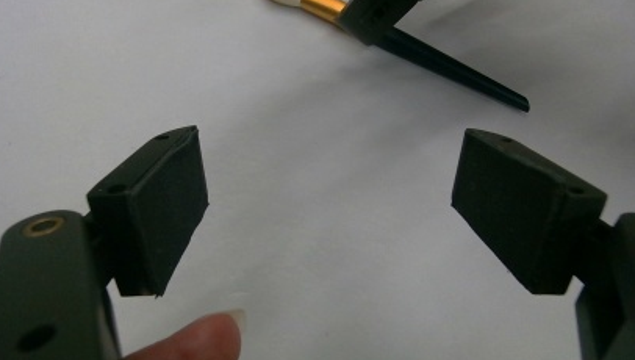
the spot at column 233, row 52 depth from viewpoint: 20.8 cm
the spot at column 466, row 348 depth from viewpoint: 14.5 cm
the spot at column 371, row 279 depth from viewpoint: 15.5 cm
the spot at column 588, row 94 depth from viewpoint: 20.2 cm
the spot at column 469, row 10 depth from viewpoint: 22.8 cm
the spot at column 179, row 185 depth from viewpoint: 8.8 cm
lens-to-spot at column 22, row 235 distance: 6.6 cm
